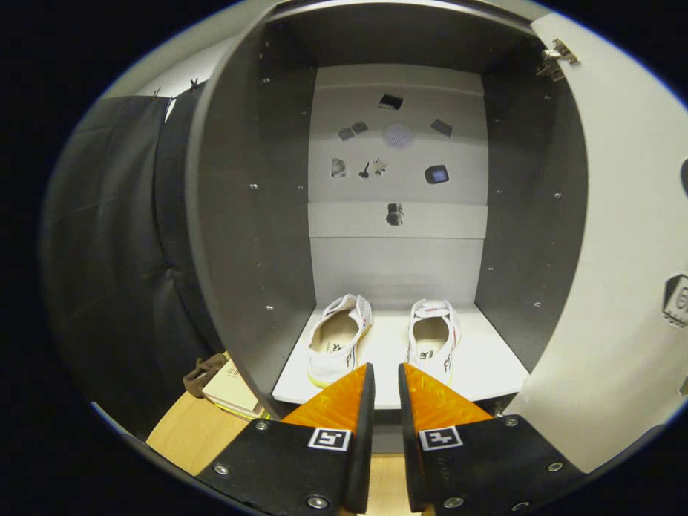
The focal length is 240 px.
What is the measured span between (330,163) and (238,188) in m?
0.266

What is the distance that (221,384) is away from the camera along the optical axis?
1.612ft

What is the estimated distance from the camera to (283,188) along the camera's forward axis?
348mm

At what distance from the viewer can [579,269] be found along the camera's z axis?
15.6 cm

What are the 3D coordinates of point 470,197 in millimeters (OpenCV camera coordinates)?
(246, -142, 421)

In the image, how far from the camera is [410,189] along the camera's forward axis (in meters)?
0.440

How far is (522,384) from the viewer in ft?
0.712

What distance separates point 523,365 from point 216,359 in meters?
0.842

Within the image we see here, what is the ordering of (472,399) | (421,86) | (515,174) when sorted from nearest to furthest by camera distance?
(472,399)
(515,174)
(421,86)

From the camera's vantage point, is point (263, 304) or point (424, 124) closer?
point (263, 304)

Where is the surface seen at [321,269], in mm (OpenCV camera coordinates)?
(-47, 26, 503)

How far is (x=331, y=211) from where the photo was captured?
46.8cm

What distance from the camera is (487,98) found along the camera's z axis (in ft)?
1.097

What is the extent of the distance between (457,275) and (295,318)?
332mm

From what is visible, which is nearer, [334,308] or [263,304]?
[263,304]

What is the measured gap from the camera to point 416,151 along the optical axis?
421 millimetres

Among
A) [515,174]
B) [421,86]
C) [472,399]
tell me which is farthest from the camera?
[421,86]

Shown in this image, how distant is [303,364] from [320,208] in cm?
32.1

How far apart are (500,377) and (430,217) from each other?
0.347m

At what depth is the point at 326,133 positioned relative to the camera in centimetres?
43.5

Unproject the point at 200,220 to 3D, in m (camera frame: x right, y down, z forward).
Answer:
(-0.123, -0.037, 0.179)

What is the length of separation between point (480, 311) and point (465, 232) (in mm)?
191
